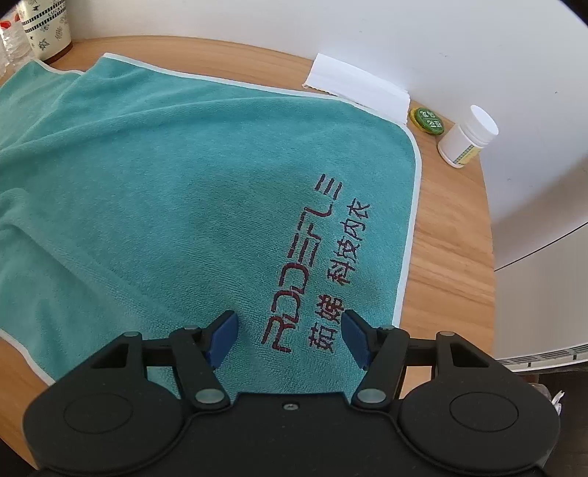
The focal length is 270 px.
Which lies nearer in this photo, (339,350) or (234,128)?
(339,350)

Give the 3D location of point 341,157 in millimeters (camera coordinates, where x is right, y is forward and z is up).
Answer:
(44, 225, 84)

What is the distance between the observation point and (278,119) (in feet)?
0.744

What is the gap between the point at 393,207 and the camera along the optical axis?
0.719 feet

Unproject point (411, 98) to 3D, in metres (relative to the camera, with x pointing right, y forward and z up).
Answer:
(0.154, 0.287, 0.199)

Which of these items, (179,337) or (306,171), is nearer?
(179,337)

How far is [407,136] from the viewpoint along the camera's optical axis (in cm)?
24.8

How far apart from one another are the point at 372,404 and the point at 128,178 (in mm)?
217

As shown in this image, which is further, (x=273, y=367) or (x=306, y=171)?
(x=306, y=171)

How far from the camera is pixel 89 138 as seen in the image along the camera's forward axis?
0.186 meters

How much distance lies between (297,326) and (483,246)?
208 mm

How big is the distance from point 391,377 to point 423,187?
0.221m

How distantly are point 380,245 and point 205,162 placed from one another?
14.9cm

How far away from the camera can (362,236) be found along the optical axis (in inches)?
8.05

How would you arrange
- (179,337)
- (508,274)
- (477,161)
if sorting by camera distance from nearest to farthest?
(179,337), (477,161), (508,274)

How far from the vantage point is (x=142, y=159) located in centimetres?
19.1

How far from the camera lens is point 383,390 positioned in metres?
0.059

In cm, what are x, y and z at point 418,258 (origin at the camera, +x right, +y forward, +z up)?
(10.5, 21.1, -0.2)

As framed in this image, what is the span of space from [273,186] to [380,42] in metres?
0.223

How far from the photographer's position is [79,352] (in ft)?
0.459

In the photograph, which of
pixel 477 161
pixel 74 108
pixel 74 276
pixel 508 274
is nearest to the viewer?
pixel 74 276

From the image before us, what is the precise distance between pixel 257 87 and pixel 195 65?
8.5 cm

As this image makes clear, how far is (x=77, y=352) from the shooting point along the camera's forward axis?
0.458 feet
